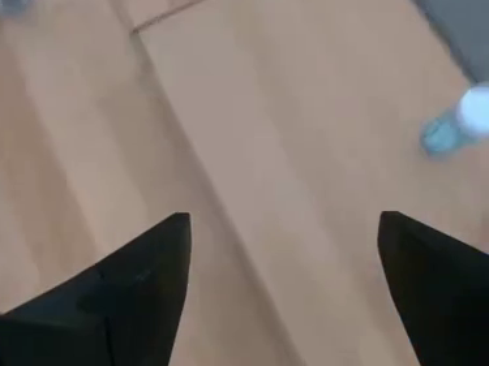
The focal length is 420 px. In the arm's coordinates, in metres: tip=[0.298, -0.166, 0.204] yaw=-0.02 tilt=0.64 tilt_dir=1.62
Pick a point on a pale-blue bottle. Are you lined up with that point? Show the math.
Pale-blue bottle: pixel (466, 119)
Going straight down, the gripper lands at: (272, 257)
Gap right in the image ≈ 0.102 m
Gap up in the image ≈ 0.069 m
Image right, in the arm's axes = (cos(yaw), sin(yaw)) = (cos(-0.02), sin(-0.02)) = (1.000, -0.020)
Image up, in the arm's axes = (-sin(yaw), cos(yaw)) = (0.020, 1.000)
Move = gap right × image right + gap up × image up = 0.102 × (1.000, -0.020) + 0.069 × (0.020, 1.000) = (0.103, 0.067) m
Target = tip + move = (0.298, -0.166) + (0.103, 0.067) = (0.401, -0.099) m
Length of the move = √(0.103² + 0.067²) = 0.123 m
Lined up (within 0.02 m)? 0.123 ≥ 0.02, so no
